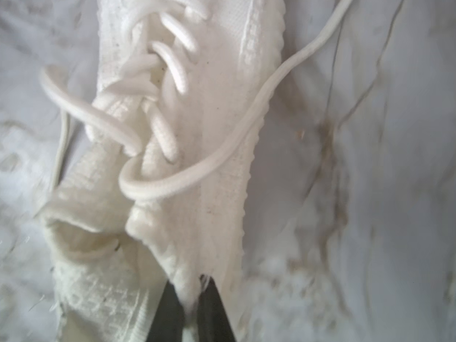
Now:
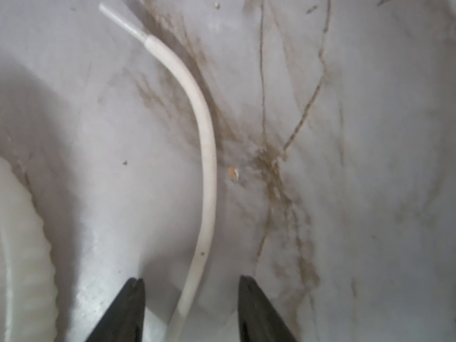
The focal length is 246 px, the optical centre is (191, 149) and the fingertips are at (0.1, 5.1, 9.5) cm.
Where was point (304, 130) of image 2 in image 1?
[356, 114]
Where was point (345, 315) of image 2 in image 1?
[361, 251]
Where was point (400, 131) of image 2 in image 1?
[428, 127]
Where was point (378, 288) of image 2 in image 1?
[390, 237]
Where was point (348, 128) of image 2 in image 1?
[388, 118]
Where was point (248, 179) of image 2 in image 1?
[310, 140]
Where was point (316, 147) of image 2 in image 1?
[362, 128]
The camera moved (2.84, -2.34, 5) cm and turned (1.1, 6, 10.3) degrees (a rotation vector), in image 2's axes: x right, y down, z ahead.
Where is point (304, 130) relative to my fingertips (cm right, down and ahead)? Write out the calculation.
Same point in image 1: (356, 114)
Lens distortion: small
Corrected for the turn = (356, 114) rotated by (-1.1, -6, -10.3) degrees = (313, 96)
Shift in y = 96 − 130 = -34 px
Pixels from centre = 96 − 149 = -53 px
Depth = (focal length × move down − pixels from centre × move ahead) ÷ shift = (246 × (-2.34) − (-53) × 5) ÷ (-34) = (-575.64 − (-265)) ÷ (-34) = -310.64 ÷ (-34) = 9.1 cm
Right of the camera = (x − centre x) × depth ÷ focal length = (304 − 191) × 9.1 ÷ 246 = 4.2 cm
Down from the camera = (y − centre y) × depth ÷ focal length = (130 − 149) × 9.1 ÷ 246 = -0.7 cm
From the fingertips = (right, down, depth) − fingertips = (4.2, -0.7, 9.1) − (0.1, 5.1, 9.5) = (4.1, -5.8, -0.4) cm
Would closing now pinch that exact spot? no
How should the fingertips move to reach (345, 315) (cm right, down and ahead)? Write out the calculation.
Same point in image 1: (361, 251)
Lens distortion: small
Corrected for the turn = (361, 251) rotated by (-1.1, -6, -10.3) degrees = (341, 222)
Shift in y = 222 − 315 = -93 px
Pixels from centre = 222 − 149 = 73 px
Depth = (focal length × move down − pixels from centre × move ahead) ÷ shift = (246 × (-2.34) − 73 × 5) ÷ (-93) = (-575.64 − 365) ÷ (-93) = -940.64 ÷ (-93) = 10.1 cm
Right of the camera ≈ 6.3 cm
Down from the camera ≈ 6.4 cm
From the fingertips = (right, down, depth) − fingertips = (6.3, 6.4, 10.1) − (0.1, 5.1, 9.5) = (6.2, 1.3, 0.6) cm
Would closing now pinch that exact spot? no
